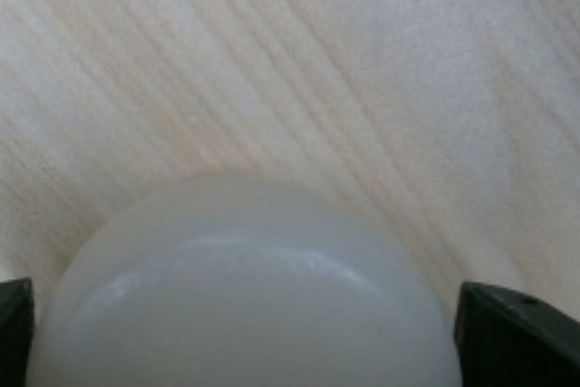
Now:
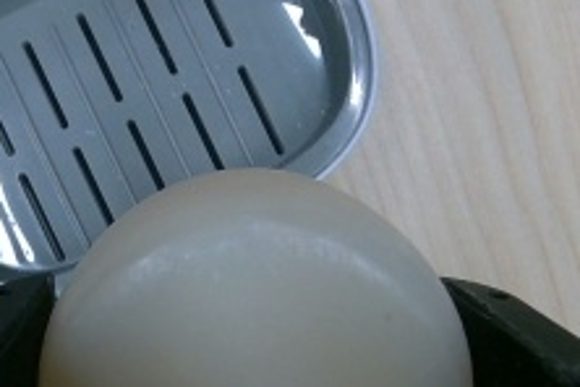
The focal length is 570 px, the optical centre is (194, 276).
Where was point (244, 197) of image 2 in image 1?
moved
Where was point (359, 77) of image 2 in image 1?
out of view
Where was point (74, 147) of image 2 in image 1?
out of view
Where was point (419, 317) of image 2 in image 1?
moved
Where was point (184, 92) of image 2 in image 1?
out of view
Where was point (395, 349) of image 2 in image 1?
moved
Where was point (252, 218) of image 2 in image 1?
moved
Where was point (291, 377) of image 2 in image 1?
moved
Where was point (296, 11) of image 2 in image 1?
out of view
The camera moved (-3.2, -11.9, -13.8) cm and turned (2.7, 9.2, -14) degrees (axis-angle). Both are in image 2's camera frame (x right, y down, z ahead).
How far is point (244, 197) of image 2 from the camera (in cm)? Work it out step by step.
Match in image 1: it moved, so can't triangulate
Depth ≈ 7.2 cm
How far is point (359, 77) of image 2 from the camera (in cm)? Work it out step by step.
Match in image 1: out of view, so can't triangulate
Depth ≈ 18.5 cm
